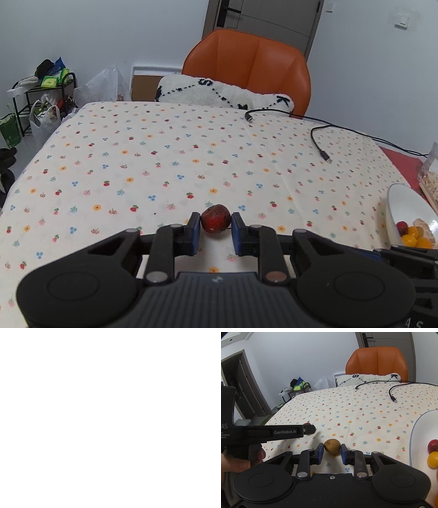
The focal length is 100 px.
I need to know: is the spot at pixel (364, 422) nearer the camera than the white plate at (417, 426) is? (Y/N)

N

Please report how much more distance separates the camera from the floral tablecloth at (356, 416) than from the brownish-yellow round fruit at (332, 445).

about 9.6 cm

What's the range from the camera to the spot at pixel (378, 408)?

about 23.4 cm

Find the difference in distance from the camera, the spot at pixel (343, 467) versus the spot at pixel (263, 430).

about 4.3 cm

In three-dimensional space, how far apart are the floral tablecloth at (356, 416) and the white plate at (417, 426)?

about 14.4 cm

